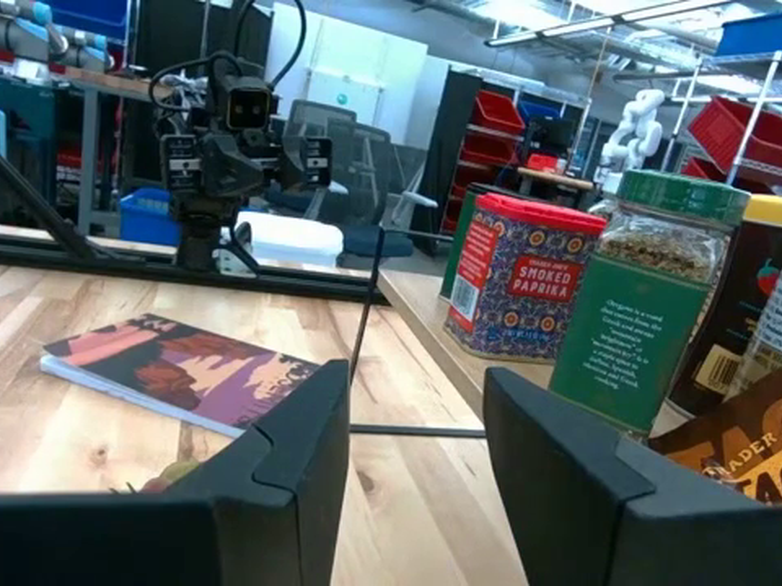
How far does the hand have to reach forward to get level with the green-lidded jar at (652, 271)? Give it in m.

0.09 meters

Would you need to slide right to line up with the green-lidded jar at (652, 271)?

Yep

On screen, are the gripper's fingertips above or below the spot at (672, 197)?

Below

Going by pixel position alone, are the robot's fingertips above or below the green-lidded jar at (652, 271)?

Below

